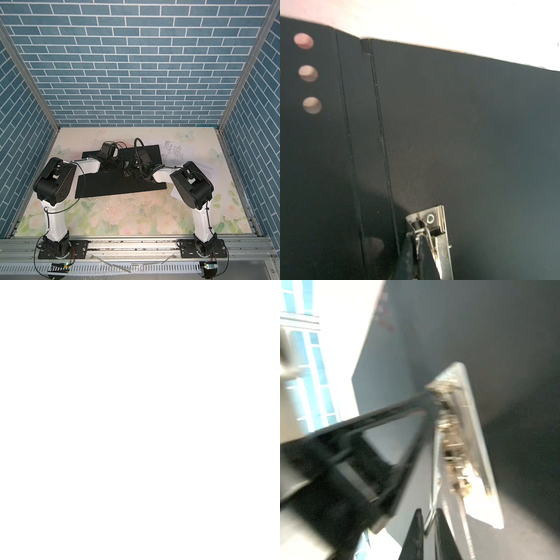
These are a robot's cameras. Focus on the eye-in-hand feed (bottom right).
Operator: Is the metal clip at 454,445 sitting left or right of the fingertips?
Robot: The metal clip at 454,445 is positioned to the gripper's right.
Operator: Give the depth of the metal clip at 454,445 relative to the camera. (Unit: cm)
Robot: The metal clip at 454,445 is at a depth of 11.9 centimetres.
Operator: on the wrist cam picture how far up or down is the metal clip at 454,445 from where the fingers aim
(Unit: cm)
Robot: Viewed through the wrist-mounted camera, the metal clip at 454,445 is displaced vertically from the gripper's boresight by 2.2 centimetres up.
